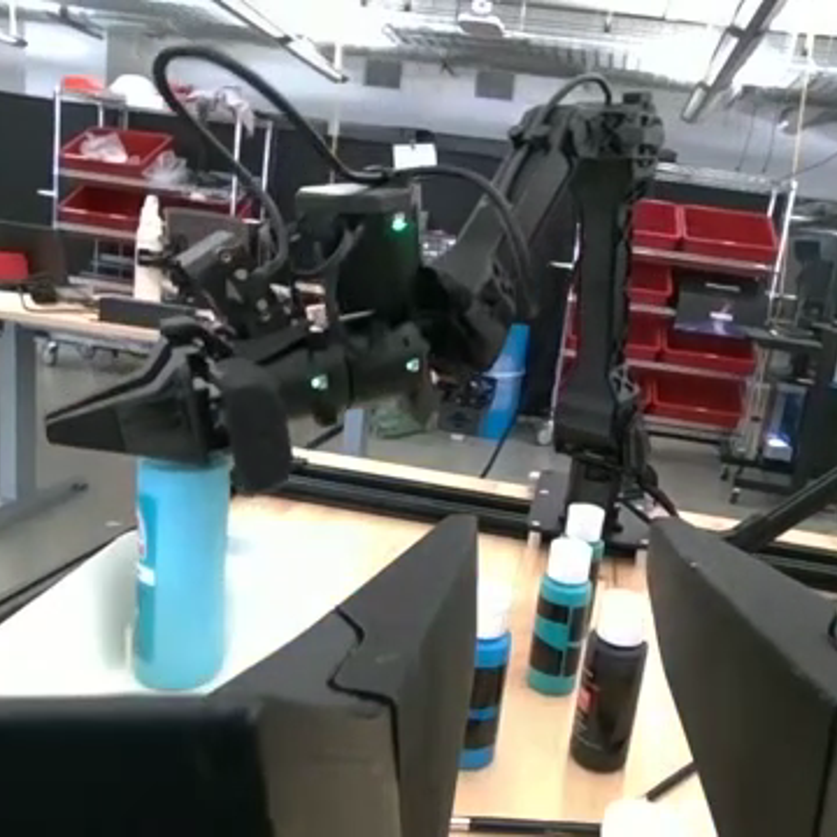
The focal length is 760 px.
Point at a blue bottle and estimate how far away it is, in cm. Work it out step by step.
Location: (180, 489)
Edges: (137, 571), (223, 573)
Size in pixels = √((223 - 137)² + (573 - 571)²) = 86 px
Real size ≈ 4.6 cm
Depth = focal length · real size / size in pixels = 760 · 4.6 / 86 = 40.7 cm
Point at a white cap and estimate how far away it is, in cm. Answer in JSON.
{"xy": [568, 568], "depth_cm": 48.1}
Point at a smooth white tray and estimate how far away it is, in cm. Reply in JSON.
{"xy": [56, 652], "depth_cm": 38.3}
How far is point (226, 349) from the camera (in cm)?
40.3
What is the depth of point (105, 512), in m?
2.791
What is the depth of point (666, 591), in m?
0.097
